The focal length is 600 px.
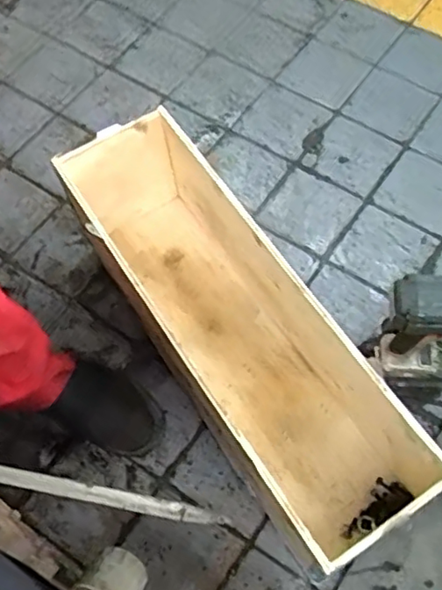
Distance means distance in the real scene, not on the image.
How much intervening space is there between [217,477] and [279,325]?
0.251 meters

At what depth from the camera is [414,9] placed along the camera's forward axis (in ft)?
4.606

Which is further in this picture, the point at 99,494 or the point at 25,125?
the point at 25,125

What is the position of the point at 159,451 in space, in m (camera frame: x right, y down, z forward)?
(-0.093, 0.238, 0.905)

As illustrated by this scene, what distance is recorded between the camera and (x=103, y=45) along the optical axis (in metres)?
1.371

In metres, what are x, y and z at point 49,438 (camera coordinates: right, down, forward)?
(-0.263, 0.222, 0.929)

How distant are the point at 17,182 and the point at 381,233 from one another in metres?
0.688

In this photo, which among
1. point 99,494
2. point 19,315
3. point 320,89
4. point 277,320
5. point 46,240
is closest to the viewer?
point 99,494

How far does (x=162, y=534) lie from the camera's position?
0.840m

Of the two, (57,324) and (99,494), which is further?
(57,324)

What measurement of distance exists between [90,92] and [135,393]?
27.13 inches

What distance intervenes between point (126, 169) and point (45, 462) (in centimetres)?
47.4

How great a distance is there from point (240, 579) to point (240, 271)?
1.532 ft

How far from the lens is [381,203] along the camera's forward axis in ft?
3.629

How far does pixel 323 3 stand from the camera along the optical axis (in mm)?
1401

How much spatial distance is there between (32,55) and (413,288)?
1060 millimetres

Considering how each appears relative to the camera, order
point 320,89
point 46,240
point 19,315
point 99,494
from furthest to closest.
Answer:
point 320,89, point 46,240, point 19,315, point 99,494

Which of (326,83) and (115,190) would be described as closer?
(115,190)

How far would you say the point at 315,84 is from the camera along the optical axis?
1.259 m

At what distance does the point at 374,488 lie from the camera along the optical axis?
822 mm

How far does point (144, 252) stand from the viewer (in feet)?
3.450

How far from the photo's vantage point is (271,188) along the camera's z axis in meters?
1.147

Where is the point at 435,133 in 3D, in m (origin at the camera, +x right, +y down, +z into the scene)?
(0.410, -0.306, 1.158)
